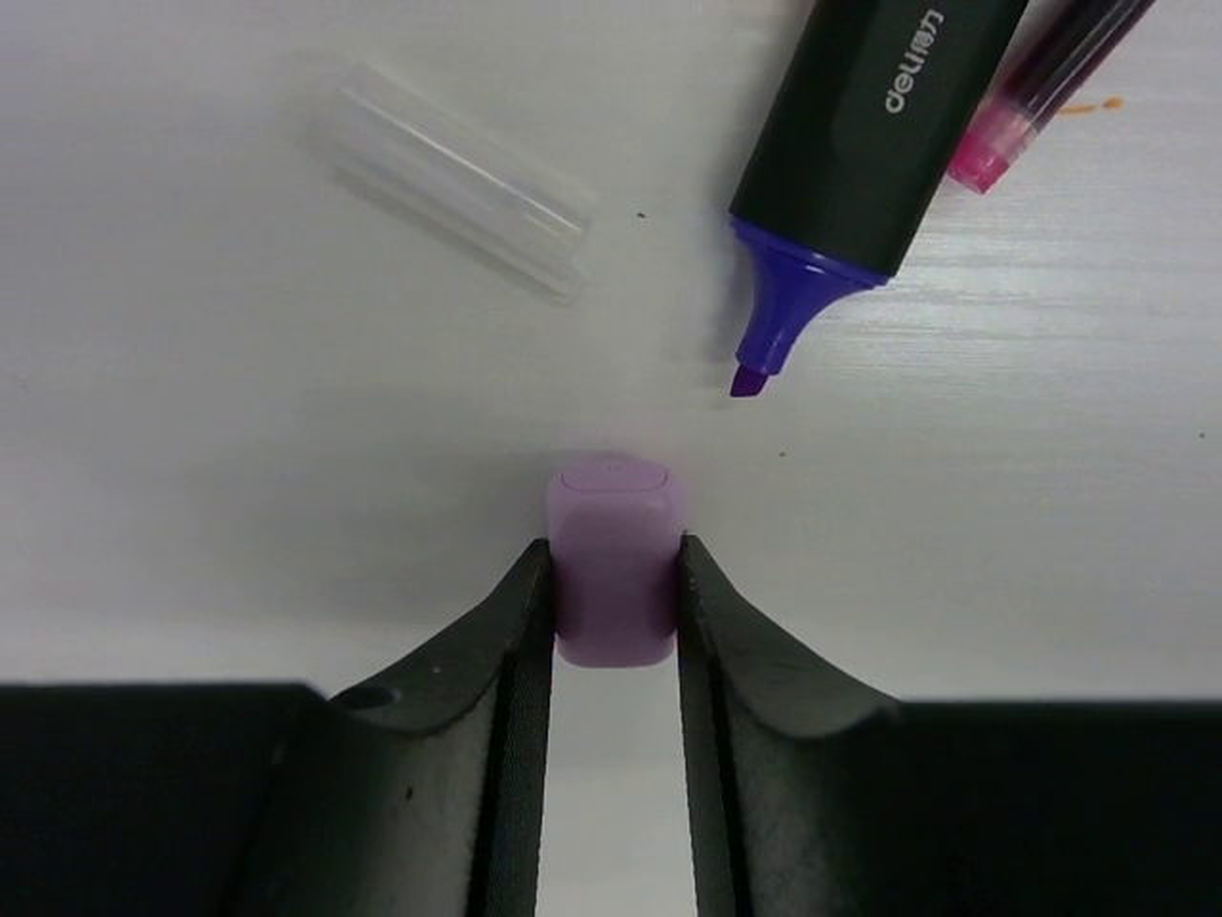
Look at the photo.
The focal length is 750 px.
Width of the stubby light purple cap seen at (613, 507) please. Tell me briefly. The estimated width of the stubby light purple cap seen at (613, 507) is 0.8 inches.
